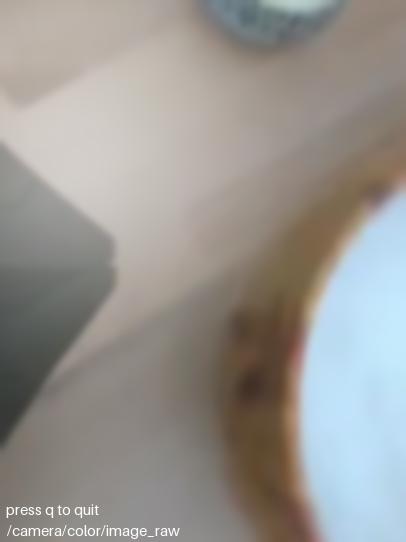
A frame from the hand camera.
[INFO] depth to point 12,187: 7 cm
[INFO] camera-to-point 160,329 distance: 24 cm
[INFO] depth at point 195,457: 24 cm
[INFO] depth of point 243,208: 25 cm
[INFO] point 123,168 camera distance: 24 cm
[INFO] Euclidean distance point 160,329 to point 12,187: 18 cm
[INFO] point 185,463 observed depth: 24 cm
